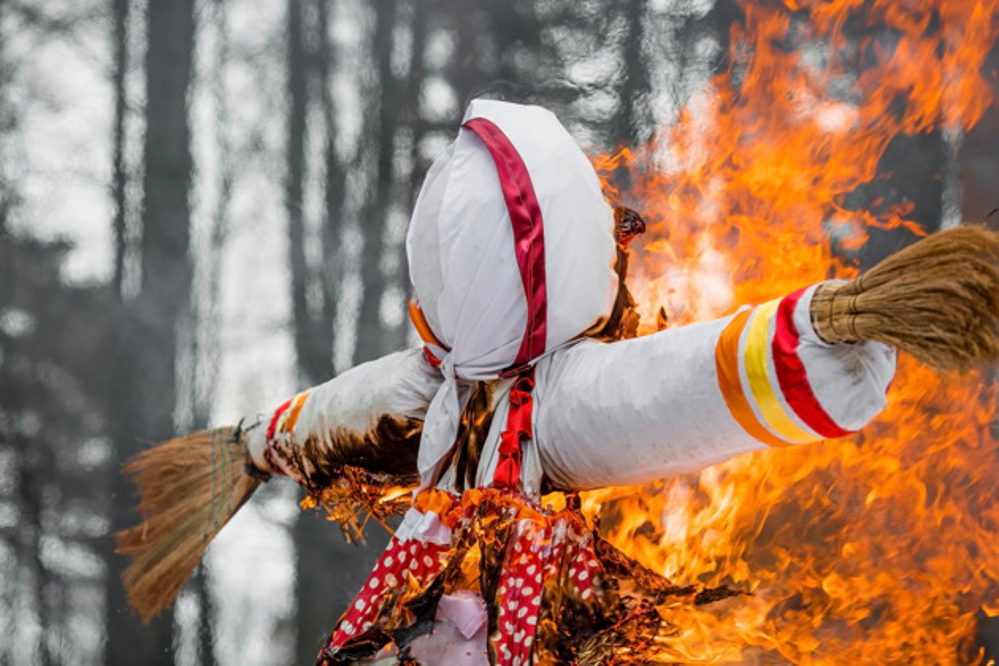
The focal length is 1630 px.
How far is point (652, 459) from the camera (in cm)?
214.0
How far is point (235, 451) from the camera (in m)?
2.88
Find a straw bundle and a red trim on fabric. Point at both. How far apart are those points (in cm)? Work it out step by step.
Straw bundle: at (181, 511), depth ≈ 288.3 cm
Red trim on fabric: at (522, 232), depth ≈ 223.4 cm
Difference across the image ≈ 74.5 cm
Depth difference = 288.3 − 223.4 = 64.9 cm
Straight-line distance = √(difference across the image² + depth difference²) = √(74.5² + 64.9²) = 98.8 cm
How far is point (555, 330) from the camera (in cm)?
225.5
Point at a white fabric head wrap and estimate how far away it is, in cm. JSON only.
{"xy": [489, 256], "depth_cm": 225.2}
